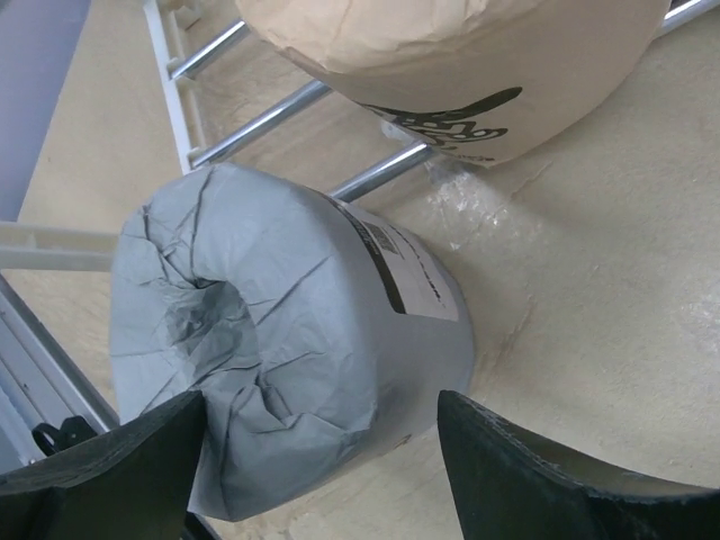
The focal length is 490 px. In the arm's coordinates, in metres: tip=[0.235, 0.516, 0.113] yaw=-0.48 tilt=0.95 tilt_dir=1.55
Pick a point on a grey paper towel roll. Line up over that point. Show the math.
Grey paper towel roll: at (288, 306)
Going straight down, the gripper lands at: (320, 396)
Error right in the image ~ 0.003 m
Error up in the image ~ 0.026 m
Image right, in the arm's axes = (cos(yaw), sin(yaw)) = (cos(-0.48), sin(-0.48)) = (0.887, -0.462)
Image up, in the arm's axes = (-sin(yaw), cos(yaw)) = (0.462, 0.887)
Move = error right * image right + error up * image up = 0.003 * (0.887, -0.462) + 0.026 * (0.462, 0.887) = (0.015, 0.022) m
Goal = tip + move = (0.235, 0.516) + (0.015, 0.022) = (0.250, 0.538) m
Distance to move = sqrt(0.015**2 + 0.022**2) = 0.027 m
Lined up before the move (within 0.02 m)? 0.027 >= 0.02, so no
